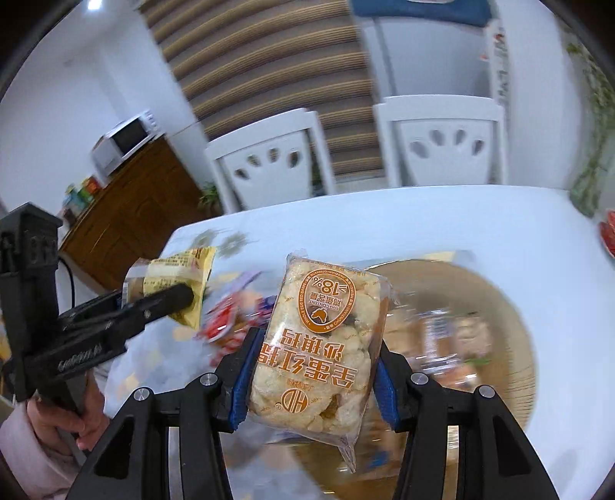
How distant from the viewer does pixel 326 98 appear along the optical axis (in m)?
1.24

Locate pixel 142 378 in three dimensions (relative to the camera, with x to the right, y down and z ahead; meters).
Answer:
(-0.336, 0.212, 0.357)

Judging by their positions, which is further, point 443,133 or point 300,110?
point 300,110

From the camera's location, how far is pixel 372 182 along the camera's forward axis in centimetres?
165.9

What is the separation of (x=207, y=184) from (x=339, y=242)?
180.7 centimetres

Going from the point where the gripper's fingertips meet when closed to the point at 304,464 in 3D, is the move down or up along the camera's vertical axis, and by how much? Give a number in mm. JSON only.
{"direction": "down", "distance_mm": 135}

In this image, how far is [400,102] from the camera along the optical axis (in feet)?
1.37

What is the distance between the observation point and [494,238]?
1.057 feet

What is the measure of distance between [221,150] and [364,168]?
1.30 meters

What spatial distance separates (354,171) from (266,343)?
5.969ft

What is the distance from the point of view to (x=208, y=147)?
0.60m

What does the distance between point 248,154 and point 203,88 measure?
1190 mm

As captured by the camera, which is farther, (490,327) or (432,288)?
(432,288)

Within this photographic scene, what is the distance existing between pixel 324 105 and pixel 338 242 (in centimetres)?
135.7

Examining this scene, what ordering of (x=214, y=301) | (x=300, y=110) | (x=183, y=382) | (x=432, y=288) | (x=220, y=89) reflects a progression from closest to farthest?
(x=432, y=288) < (x=183, y=382) < (x=214, y=301) < (x=300, y=110) < (x=220, y=89)

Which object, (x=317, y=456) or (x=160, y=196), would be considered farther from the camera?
(x=160, y=196)

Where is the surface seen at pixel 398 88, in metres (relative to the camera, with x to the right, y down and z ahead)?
(0.343, -0.708, 0.661)

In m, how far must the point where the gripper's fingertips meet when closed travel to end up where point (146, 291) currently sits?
0.14

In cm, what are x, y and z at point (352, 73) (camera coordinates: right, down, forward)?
(27.2, -123.5, 106.6)

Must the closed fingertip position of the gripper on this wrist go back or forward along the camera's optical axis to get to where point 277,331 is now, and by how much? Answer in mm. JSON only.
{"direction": "back", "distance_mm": 34}

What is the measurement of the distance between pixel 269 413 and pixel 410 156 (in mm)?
613

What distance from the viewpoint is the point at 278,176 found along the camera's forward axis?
0.65m

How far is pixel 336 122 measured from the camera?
1.38 metres

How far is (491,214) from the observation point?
1.152 feet

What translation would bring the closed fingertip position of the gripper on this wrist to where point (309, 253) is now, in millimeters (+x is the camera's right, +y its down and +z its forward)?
(0, -71, 297)

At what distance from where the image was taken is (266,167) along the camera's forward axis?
643 millimetres

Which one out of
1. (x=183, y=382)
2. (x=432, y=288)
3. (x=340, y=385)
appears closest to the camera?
(x=340, y=385)
